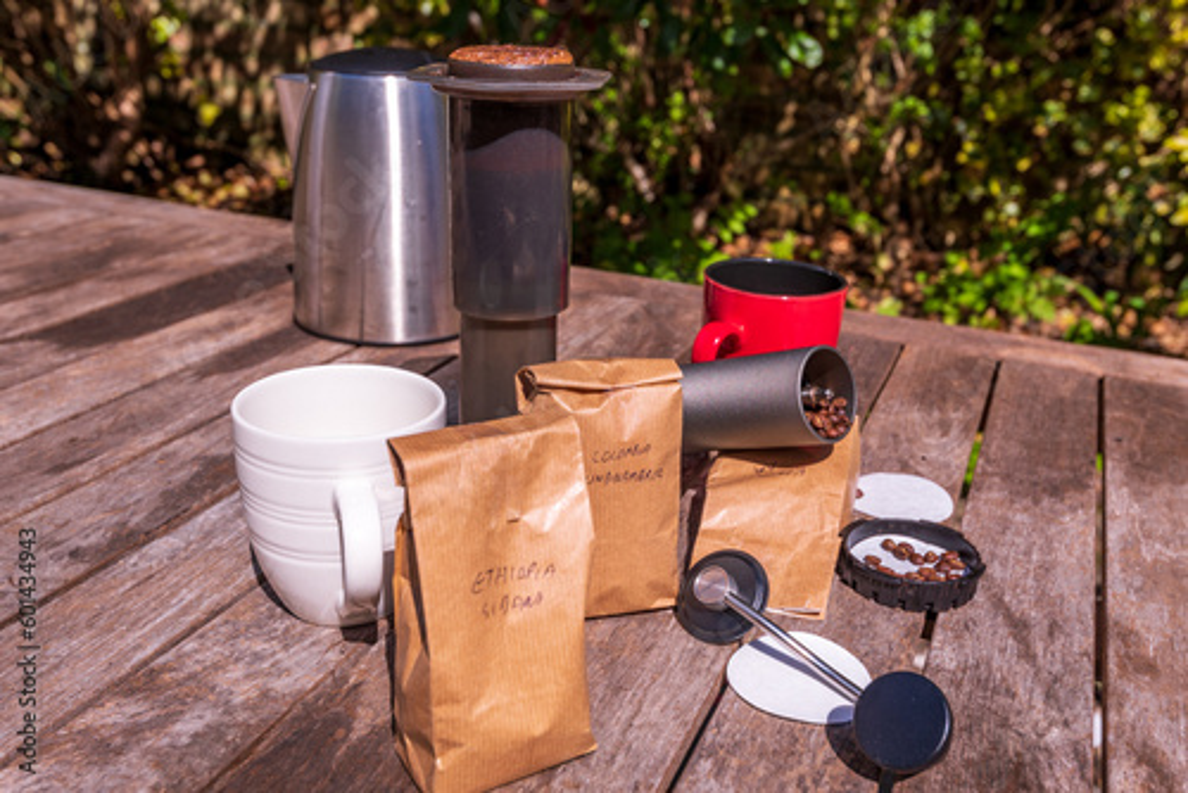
(1) What's the span of the white ceramic cup at [329, 483] along its longest direction? Roughly is fine.
Solution: close to 12 cm
(2) how long is the stainless steel kettle at [369, 198] actually, not in the image
Roughly is fine.
Solution: Best guess, 20 cm.
(3) Which is the bigger of the two objects in reality, the brown paper coffee bag at [623, 471] or the black plastic cap at [904, 587]?
Solution: The brown paper coffee bag, in real size.
(4) Depth of the black plastic cap at [904, 587] from the viewer? Roughly is fine.
Solution: Around 78 cm.
(5) Could you figure out which of the brown paper coffee bag at [623, 471] and the stainless steel kettle at [369, 198] is farther away?
Solution: Probably the stainless steel kettle.
